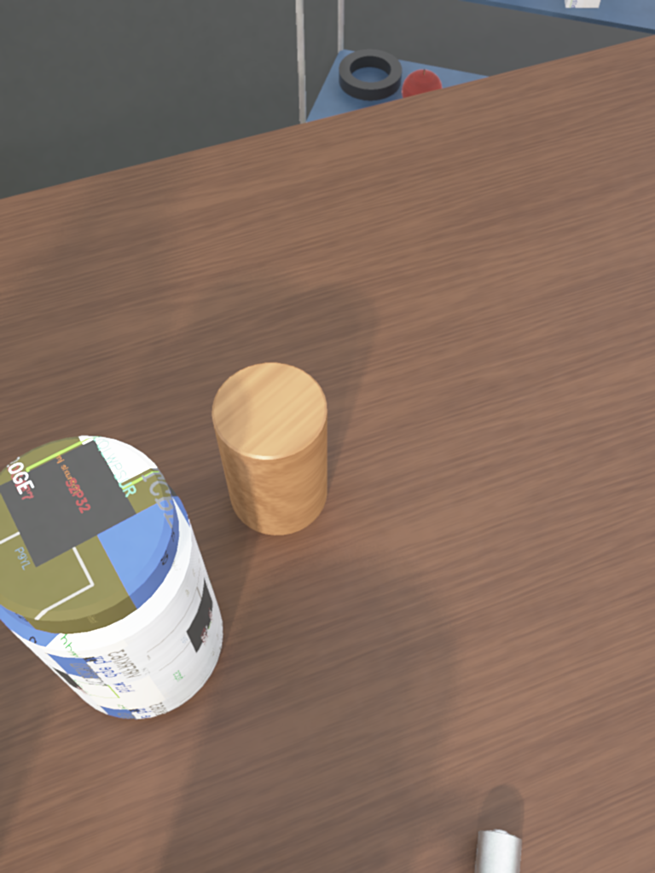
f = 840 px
Estimate how far the cylinder near (273, 446) lies from the jar near (106, 576) in the physical scene. [mm] Leave out the unit.
88
Between pixel (255, 391) and pixel (71, 500), what's the distance? [mm] Leave out the unit.
91
From where this photo was taken, how far away is the cylinder near (273, 446)? [mm] Leave out the unit.
290
How far is the jar near (106, 576) from me, looking through this camera? [mm] Leave out the unit.
218
Which is closer: pixel (188, 494), pixel (71, 500)?
pixel (71, 500)
How far away from the viewer does pixel (629, 38) sit? [mm] Leave out the unit.
1619
From the camera's point of view, which is nearer: pixel (255, 391) or pixel (101, 445)?
pixel (101, 445)
